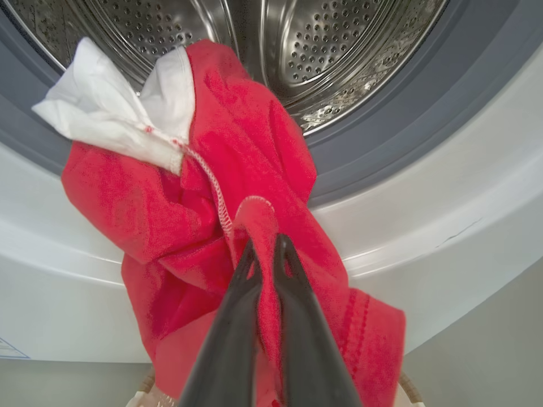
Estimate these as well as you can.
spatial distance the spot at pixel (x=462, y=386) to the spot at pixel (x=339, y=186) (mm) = 479
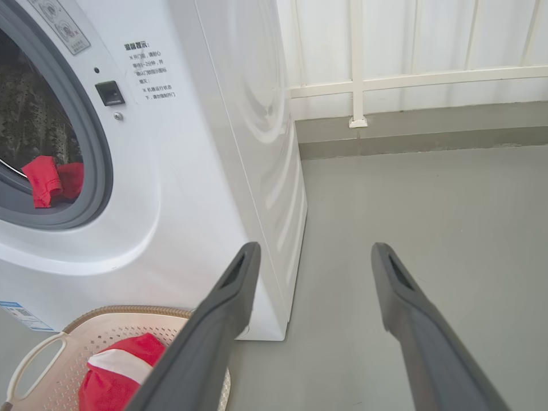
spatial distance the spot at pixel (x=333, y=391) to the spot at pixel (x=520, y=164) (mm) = 939
